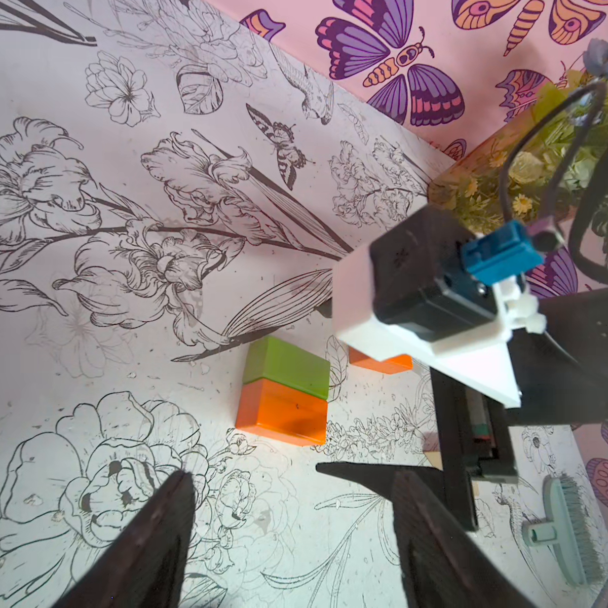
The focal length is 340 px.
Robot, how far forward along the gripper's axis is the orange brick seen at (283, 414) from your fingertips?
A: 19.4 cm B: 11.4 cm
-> B
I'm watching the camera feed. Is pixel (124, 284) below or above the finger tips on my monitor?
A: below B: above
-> B
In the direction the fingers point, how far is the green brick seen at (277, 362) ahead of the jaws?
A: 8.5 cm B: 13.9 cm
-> B
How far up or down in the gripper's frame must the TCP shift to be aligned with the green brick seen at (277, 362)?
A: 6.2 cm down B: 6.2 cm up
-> A
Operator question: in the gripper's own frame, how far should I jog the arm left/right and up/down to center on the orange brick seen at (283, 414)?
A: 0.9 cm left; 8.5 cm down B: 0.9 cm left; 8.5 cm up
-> A
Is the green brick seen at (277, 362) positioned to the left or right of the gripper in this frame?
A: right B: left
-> B
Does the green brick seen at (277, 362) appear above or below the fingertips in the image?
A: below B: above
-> B
